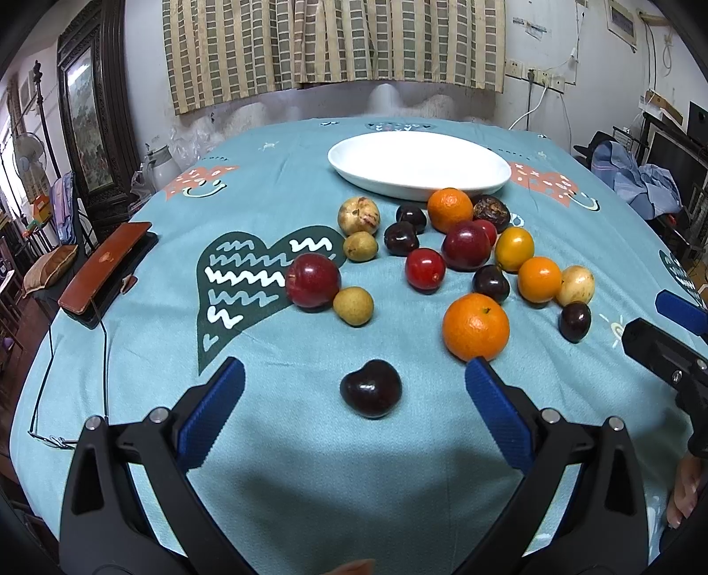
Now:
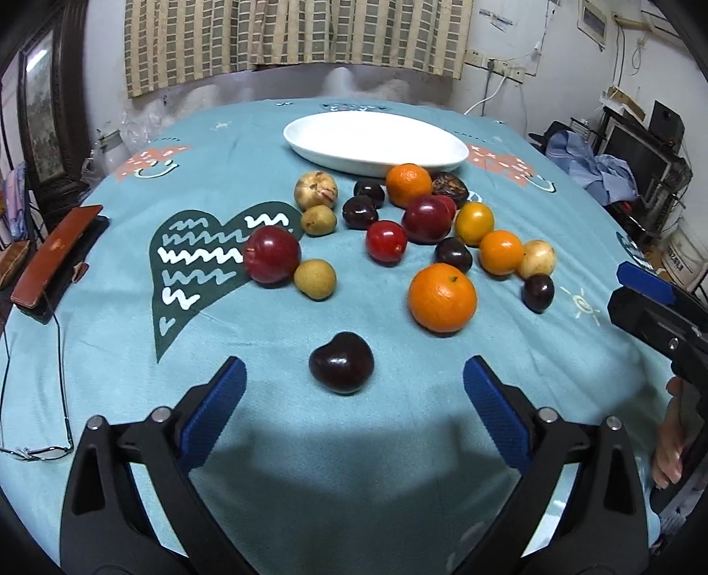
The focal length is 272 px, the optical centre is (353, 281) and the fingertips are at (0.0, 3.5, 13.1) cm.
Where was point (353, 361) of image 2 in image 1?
[381, 388]
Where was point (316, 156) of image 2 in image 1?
[359, 180]
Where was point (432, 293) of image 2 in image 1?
[464, 325]
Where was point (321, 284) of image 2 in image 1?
[358, 312]
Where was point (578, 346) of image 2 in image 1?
[609, 377]
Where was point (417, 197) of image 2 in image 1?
[457, 223]
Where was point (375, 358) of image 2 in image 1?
[404, 386]
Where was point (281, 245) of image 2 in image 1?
[321, 273]
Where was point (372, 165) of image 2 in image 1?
[414, 190]
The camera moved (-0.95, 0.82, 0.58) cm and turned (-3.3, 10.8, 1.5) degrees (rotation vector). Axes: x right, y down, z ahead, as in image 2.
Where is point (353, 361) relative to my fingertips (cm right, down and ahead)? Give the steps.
In image 1: (381, 388)
Lens distortion: too large to triangulate
Depth by eye ≈ 12.5 cm
Right of the camera = (x - centre x) * depth / focal length = (353 - 353) * 12.5 / 272 = 0.0 cm
Down from the camera = (y - centre y) * depth / focal length = (361 - 281) * 12.5 / 272 = 3.7 cm
From the fingertips = (right, down, depth) - fingertips = (0.0, 3.7, 12.5) - (0.0, 3.5, 13.1) = (0.0, 0.2, -0.6) cm
Between the fingers? yes
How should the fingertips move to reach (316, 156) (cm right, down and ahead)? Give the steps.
In image 1: (359, 180)
Lens distortion: too large to triangulate
Depth by eye ≈ 27.1 cm
Right of the camera ≈ -4.0 cm
Down from the camera ≈ -13.5 cm
From the fingertips = (right, down, depth) - fingertips = (-4.0, -13.5, 27.1) - (0.0, 3.5, 13.1) = (-4.0, -17.0, 14.0) cm
Between the fingers? no
